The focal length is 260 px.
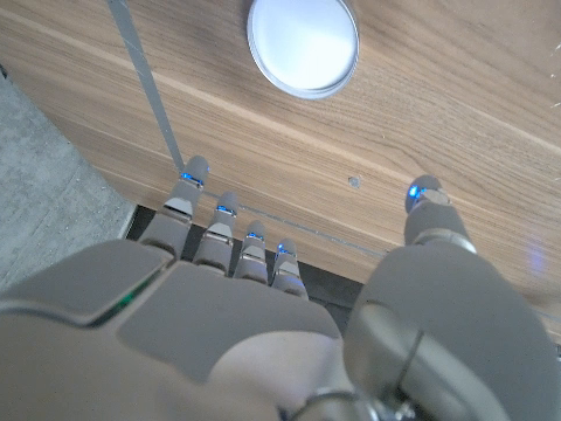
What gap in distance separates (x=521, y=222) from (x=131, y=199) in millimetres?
776

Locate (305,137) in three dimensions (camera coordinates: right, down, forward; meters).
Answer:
(0.029, -0.075, 0.287)

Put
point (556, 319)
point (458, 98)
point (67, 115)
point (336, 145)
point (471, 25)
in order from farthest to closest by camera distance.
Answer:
1. point (556, 319)
2. point (67, 115)
3. point (336, 145)
4. point (458, 98)
5. point (471, 25)

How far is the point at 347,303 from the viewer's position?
2.718 ft

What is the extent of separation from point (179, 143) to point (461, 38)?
0.342 meters

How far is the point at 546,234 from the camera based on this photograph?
0.955ft

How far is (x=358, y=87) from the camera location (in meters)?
0.217

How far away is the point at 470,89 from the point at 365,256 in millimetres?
387

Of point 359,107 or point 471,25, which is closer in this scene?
point 471,25

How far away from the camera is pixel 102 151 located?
1.616 feet

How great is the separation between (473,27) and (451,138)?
9.1 centimetres

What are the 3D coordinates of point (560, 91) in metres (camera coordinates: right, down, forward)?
(0.195, -0.077, 0.166)

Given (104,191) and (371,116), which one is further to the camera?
(104,191)

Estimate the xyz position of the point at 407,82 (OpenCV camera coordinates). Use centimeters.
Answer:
(10.1, -9.4, 19.9)

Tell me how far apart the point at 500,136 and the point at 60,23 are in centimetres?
41.9

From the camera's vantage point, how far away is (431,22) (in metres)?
0.162

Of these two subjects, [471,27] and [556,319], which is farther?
[556,319]

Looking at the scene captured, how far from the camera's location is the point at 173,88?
0.963 ft

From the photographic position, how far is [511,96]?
0.180m

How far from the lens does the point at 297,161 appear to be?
32.8 centimetres

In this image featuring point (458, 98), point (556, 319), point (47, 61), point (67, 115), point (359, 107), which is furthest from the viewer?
point (556, 319)

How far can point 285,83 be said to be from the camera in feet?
0.749

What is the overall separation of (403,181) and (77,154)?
584 millimetres
